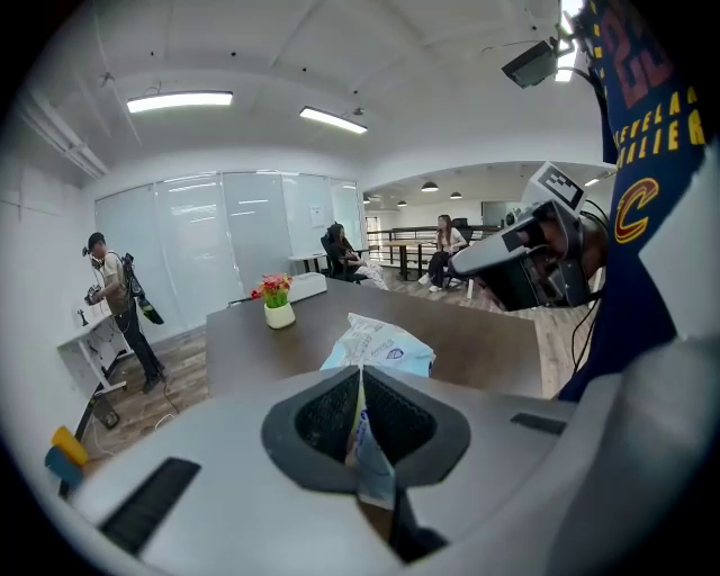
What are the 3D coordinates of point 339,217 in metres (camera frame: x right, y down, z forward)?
(-0.461, -1.546, 3.758)

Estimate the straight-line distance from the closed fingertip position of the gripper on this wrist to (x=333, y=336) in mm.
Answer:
412

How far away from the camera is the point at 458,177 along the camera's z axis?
346.6 cm

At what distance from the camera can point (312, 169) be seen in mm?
3033

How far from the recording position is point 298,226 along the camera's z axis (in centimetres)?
302.4

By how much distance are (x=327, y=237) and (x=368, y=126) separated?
3.077 metres

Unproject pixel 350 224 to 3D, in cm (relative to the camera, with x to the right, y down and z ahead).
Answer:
(-21.3, -147.0, 401.3)

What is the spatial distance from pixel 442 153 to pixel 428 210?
2119mm

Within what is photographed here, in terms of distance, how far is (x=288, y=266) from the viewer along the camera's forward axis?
2.963 m

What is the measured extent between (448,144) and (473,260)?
3.743m

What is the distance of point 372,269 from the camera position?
2.296 meters

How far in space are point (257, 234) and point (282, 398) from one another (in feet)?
10.077

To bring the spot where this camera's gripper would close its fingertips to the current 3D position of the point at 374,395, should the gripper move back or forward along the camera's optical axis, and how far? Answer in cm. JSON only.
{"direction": "back", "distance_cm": 1.9}

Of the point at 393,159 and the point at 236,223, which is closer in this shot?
the point at 236,223

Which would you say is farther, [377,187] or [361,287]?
[377,187]

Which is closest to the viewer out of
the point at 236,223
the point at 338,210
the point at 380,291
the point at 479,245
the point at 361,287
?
the point at 479,245

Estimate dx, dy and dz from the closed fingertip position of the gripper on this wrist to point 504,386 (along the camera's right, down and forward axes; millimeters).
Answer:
(281, 150, 135)

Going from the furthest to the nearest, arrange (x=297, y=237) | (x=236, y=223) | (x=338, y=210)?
1. (x=338, y=210)
2. (x=297, y=237)
3. (x=236, y=223)

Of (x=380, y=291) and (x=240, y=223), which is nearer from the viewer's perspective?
(x=380, y=291)

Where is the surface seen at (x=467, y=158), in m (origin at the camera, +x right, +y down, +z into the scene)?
(1.916, -2.240, 2.285)

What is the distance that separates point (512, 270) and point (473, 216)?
5.076 meters

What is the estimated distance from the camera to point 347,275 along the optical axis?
2290 mm

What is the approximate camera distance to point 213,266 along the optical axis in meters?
2.075

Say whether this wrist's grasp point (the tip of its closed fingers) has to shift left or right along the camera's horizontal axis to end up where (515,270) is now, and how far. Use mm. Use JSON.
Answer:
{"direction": "right", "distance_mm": 152}

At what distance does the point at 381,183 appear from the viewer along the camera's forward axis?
367.0 cm

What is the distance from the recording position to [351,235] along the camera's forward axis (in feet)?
13.408

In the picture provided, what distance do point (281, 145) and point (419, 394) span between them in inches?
152.83
